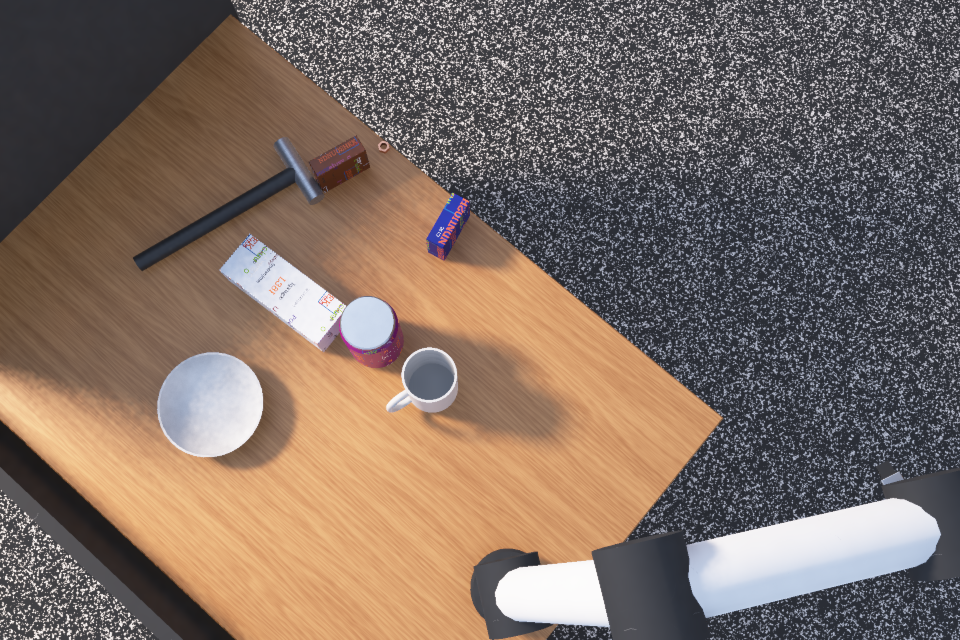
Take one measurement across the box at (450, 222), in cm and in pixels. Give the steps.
Actual span ≈ 9.4 cm
Edges: (432, 254), (464, 199)
Span in pixels = √((464 − 432)² + (254 − 199)²) = 64 px
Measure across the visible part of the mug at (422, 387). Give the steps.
Actual span ≈ 8.6 cm
Edges: (422, 349), (422, 410)
Span in pixels = 410 − 349 = 61 px
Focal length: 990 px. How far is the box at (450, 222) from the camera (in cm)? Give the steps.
Distance from the camera = focal length × actual span / span in pixels = 990 × 9.4 / 64 = 145.4 cm
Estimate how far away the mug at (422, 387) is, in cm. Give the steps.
Distance from the camera = focal length × actual span / span in pixels = 990 × 8.6 / 61 = 139.6 cm
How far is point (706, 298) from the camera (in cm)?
234.5
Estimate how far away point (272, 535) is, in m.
1.41
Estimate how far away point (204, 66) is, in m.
1.56
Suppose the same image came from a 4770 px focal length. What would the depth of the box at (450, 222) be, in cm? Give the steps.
Distance from the camera = focal length × actual span / span in pixels = 4770 × 9.4 / 64 = 700.6 cm
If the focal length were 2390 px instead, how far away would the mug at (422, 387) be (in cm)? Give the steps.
Distance from the camera = focal length × actual span / span in pixels = 2390 × 8.6 / 61 = 337.0 cm
